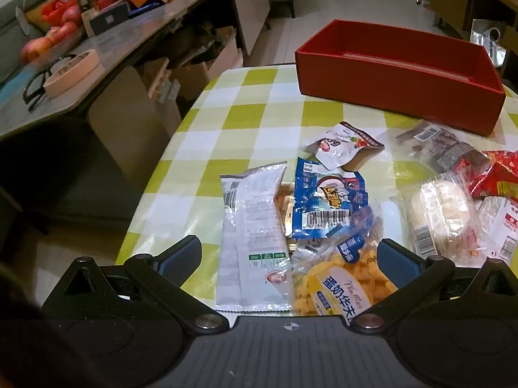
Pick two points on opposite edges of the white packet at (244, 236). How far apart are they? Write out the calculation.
True size ≈ 5.7 cm
Edge pixels: (222, 237), (285, 236)
Size in pixels = √((285 - 222)² + (237 - 236)²) = 63 px
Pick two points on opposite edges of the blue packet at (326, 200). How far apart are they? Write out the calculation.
True size ≈ 6.6 cm
Edge pixels: (294, 198), (367, 203)
Size in pixels = √((367 - 294)² + (203 - 198)²) = 73 px
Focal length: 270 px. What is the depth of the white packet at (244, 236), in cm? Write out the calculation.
Distance = focal length × true size / size in pixels = 270 × 5.7 / 63 = 24.4 cm
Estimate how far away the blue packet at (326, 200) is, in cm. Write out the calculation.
Distance = focal length × true size / size in pixels = 270 × 6.6 / 73 = 24.4 cm
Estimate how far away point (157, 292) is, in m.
0.07
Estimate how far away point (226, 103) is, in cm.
40.9
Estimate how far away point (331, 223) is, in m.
0.22
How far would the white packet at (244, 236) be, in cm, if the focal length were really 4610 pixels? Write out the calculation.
Distance = focal length × true size / size in pixels = 4610 × 5.7 / 63 = 417.1 cm
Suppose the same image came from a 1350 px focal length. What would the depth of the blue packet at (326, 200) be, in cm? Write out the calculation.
Distance = focal length × true size / size in pixels = 1350 × 6.6 / 73 = 122.1 cm
